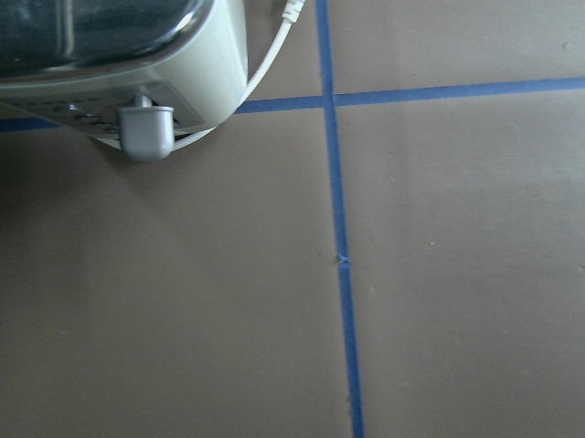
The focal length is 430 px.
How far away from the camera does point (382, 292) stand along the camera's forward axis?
1.174 ft

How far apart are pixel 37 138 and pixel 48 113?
14.1 cm

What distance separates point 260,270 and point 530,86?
0.905 ft

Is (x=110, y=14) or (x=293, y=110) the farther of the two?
(x=293, y=110)

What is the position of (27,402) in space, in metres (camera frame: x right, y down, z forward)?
(-0.219, 0.150, 0.349)

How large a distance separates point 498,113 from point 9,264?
423 mm

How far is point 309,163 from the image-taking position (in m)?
0.353

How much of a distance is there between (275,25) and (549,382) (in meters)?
0.381

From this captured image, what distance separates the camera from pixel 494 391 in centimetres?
36.3

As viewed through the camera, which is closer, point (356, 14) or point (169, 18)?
point (169, 18)

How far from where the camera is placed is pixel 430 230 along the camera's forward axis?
358mm

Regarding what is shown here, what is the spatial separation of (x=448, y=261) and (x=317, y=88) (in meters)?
0.182

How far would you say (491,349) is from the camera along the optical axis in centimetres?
36.2

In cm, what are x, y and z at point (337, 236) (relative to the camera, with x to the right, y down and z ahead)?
(3.7, 1.3, 35.5)

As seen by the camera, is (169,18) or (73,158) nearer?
(169,18)

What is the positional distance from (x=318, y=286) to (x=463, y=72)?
0.217m

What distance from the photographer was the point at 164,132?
0.213 m

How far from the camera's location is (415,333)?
0.359 meters

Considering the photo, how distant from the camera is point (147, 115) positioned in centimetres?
21.1

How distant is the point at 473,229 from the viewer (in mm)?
359

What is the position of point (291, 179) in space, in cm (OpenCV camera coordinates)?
(-0.2, -3.5, 35.3)
